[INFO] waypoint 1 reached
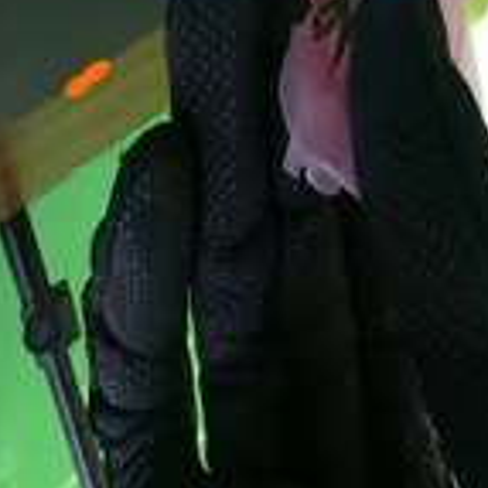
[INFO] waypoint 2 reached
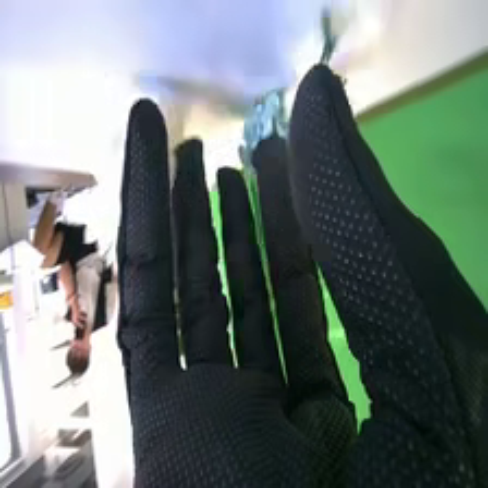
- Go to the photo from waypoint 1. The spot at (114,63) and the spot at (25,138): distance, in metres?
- 0.06 metres
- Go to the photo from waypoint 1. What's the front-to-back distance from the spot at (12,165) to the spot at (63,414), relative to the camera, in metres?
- 0.09 metres
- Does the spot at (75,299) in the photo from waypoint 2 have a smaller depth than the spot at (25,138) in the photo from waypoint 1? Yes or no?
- No
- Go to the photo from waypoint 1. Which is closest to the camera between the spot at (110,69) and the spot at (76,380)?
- The spot at (110,69)
